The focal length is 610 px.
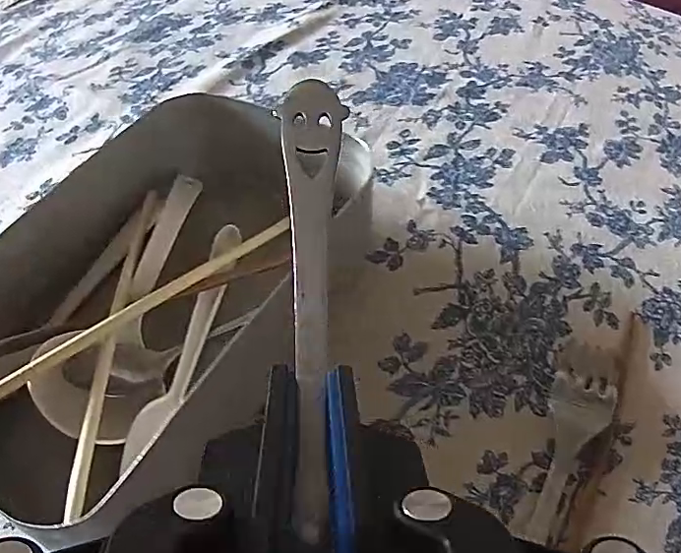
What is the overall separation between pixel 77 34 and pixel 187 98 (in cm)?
27.1

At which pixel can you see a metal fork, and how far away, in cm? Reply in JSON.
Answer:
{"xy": [575, 430], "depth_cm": 22.1}

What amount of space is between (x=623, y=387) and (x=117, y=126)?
33.1 cm

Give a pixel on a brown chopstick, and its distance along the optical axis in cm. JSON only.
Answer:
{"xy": [624, 361], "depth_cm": 24.7}

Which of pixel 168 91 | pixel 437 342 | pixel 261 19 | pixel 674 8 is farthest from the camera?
pixel 674 8

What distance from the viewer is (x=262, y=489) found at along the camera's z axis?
8.6 cm

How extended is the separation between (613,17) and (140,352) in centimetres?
49.5

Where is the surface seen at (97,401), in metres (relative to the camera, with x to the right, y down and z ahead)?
(-0.087, 0.047, 0.205)

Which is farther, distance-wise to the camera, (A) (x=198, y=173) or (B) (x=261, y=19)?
(B) (x=261, y=19)

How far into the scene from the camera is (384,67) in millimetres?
411

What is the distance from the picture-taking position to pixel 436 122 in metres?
0.365

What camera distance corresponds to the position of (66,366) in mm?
226

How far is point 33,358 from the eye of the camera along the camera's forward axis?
0.225 m

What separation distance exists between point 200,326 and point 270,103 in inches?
7.32

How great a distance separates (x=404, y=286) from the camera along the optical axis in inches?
10.99

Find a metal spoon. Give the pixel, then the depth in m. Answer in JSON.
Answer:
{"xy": [309, 223], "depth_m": 0.145}

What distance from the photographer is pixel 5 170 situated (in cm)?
34.5

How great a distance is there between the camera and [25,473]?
0.695 feet

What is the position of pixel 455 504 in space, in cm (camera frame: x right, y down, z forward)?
(1.7, 3.3, 8.2)

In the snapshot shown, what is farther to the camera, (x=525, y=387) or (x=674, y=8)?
(x=674, y=8)
